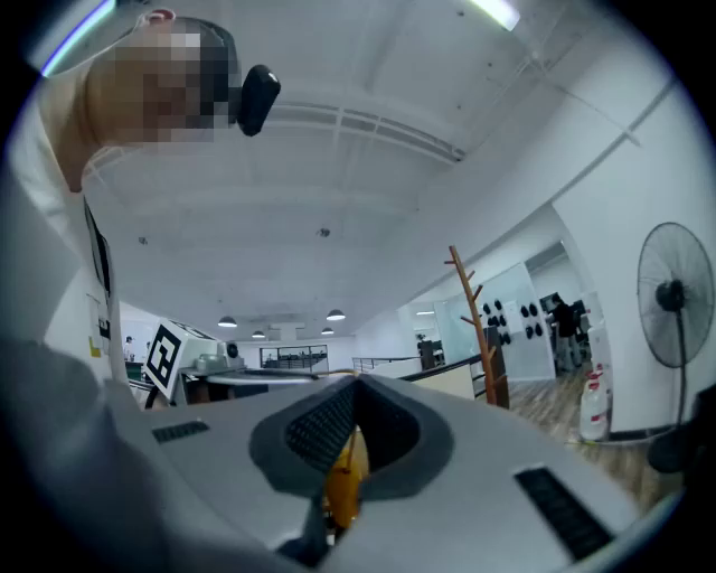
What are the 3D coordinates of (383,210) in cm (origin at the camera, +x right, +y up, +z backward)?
(44.0, 142.9, -292.6)

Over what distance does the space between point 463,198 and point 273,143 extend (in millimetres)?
2632

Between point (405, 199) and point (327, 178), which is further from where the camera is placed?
point (405, 199)

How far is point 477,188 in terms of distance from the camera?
1.744 m

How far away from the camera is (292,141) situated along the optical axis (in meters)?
1.647

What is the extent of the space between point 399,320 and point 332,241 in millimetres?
2631

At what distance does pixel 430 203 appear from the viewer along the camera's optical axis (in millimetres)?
2587

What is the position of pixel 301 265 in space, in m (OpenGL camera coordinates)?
(-1.481, 0.583, -4.175)

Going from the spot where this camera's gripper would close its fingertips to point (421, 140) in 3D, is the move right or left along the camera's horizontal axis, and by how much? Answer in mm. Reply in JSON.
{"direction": "right", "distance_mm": 792}

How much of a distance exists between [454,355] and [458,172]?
14.709 ft

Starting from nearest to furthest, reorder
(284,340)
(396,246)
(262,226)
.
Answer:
1. (262,226)
2. (396,246)
3. (284,340)

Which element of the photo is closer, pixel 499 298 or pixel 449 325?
pixel 499 298

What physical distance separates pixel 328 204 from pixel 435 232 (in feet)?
6.083

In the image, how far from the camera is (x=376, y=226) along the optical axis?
11.275ft

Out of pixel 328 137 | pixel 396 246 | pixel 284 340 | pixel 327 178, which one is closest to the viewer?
pixel 328 137

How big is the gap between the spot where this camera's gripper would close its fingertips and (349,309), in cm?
606.7

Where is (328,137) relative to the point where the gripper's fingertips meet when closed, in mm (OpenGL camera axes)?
(-381, 1956, -1574)

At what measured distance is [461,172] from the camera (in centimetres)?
190.9

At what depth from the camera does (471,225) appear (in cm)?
192.2

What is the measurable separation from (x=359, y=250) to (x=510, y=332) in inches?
156.61

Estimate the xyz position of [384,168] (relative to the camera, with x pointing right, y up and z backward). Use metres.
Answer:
(0.376, 1.808, -2.211)

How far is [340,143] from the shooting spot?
1.792 metres

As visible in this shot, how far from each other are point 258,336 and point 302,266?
139.36 inches

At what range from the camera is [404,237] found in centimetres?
338.0

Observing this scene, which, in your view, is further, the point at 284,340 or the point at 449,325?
the point at 284,340

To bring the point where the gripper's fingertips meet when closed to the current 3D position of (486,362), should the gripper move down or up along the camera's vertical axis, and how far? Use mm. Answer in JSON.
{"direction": "down", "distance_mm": 277}

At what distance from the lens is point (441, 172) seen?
2.251 m
